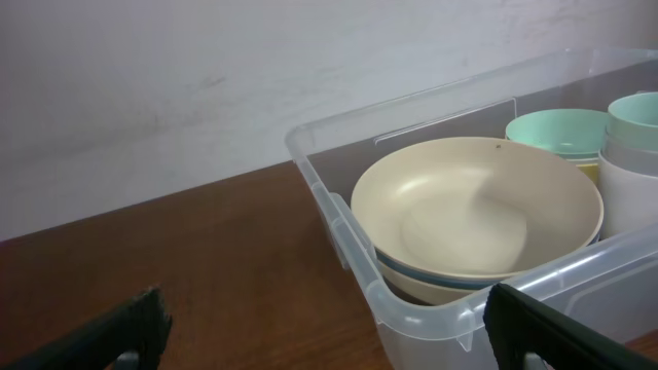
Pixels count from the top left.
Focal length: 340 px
> whats the distance to the container located at 597,284 from the gripper fingers
Approx. 13.3 cm
> whats the distance to the teal cup located at 631,109 from the gripper fingers
Approx. 31.4 cm
